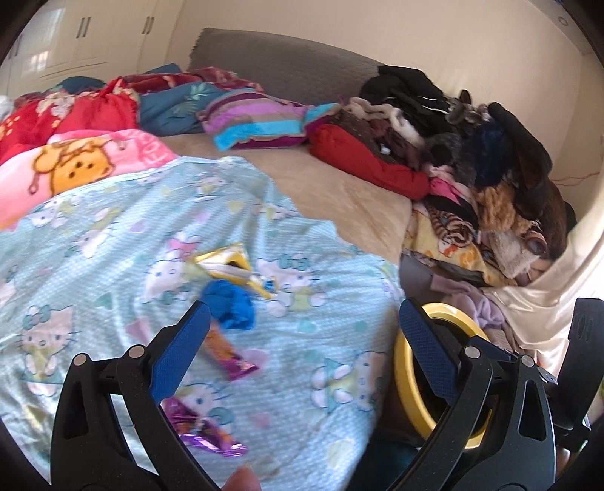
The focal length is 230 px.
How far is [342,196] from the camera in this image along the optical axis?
64.2cm

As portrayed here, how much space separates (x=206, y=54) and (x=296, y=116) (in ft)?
4.928

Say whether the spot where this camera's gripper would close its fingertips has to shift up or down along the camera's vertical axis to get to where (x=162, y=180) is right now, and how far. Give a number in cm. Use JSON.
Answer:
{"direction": "up", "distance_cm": 15.2}

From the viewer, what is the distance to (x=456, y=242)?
78.7 centimetres

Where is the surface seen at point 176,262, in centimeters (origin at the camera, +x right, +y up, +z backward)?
(-16.7, -2.9, -27.8)

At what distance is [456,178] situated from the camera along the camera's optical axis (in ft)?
2.467

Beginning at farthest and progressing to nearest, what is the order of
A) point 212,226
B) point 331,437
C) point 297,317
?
point 212,226 → point 297,317 → point 331,437

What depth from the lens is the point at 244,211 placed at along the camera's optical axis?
40.4cm

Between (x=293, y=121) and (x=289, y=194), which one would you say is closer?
(x=289, y=194)

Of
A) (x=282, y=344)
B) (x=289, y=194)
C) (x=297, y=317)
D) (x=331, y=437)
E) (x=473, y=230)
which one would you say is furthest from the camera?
(x=473, y=230)

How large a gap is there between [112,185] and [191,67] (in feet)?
6.350

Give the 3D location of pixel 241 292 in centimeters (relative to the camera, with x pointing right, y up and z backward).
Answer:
(-6.9, -5.9, -25.6)

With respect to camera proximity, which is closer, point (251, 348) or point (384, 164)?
point (251, 348)

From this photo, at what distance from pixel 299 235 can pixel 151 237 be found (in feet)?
0.790

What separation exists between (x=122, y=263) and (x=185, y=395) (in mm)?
188

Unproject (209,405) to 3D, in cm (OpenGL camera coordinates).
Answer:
(-8.7, -15.4, -16.5)

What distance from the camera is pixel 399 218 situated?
0.681 metres

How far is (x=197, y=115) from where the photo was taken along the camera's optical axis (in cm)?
68.3

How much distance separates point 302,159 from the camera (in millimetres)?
772

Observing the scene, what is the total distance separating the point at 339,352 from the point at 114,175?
50.4 cm

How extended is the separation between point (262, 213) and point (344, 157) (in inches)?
20.00

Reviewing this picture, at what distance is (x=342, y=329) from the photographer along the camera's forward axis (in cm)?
29.2

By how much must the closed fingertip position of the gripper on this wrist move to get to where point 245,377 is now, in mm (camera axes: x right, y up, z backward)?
(-56, -103, -70)

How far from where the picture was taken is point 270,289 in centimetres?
28.3

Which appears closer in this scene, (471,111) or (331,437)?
(331,437)

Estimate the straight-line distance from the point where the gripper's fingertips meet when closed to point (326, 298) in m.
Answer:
0.198

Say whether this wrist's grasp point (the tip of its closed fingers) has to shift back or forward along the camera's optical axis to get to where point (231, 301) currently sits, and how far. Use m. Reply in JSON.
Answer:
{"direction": "forward", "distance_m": 0.108}
